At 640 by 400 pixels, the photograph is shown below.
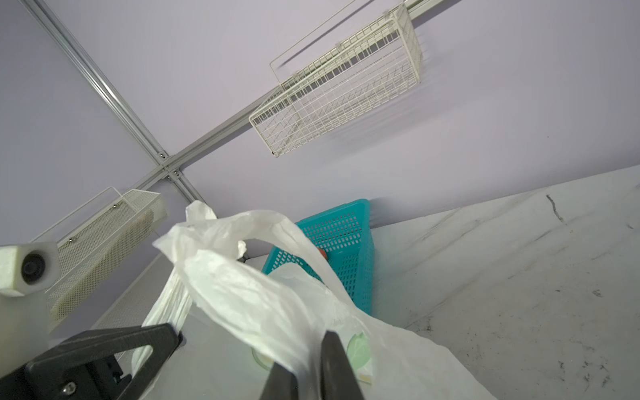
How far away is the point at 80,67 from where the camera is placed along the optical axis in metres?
0.677

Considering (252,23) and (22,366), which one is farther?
(252,23)

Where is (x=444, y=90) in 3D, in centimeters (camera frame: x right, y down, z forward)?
(22.7, -19.0, 50.4)

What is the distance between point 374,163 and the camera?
62.7cm

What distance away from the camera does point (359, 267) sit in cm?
46.7

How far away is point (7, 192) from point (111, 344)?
629 mm

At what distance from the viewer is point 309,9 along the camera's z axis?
1.566 feet

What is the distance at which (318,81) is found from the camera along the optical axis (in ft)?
1.727

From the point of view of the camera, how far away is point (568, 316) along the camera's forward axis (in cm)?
36.6

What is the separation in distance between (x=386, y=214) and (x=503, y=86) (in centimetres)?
34.4

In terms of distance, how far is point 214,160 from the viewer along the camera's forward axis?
76.7 cm

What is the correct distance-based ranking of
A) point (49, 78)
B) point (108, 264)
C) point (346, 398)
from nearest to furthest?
point (346, 398) → point (108, 264) → point (49, 78)

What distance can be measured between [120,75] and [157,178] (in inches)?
10.67

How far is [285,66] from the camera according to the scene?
54.7 cm

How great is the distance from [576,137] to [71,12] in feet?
3.662

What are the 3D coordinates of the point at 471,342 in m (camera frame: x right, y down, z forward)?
(0.213, 0.188, 0.399)

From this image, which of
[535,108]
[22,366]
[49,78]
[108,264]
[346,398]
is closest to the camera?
[346,398]

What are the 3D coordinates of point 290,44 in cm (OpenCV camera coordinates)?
(-5.8, -28.7, 52.1)

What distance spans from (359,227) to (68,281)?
57.7 centimetres

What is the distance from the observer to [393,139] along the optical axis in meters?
0.584

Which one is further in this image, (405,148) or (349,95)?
(405,148)

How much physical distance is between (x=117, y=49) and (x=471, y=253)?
91.1 centimetres
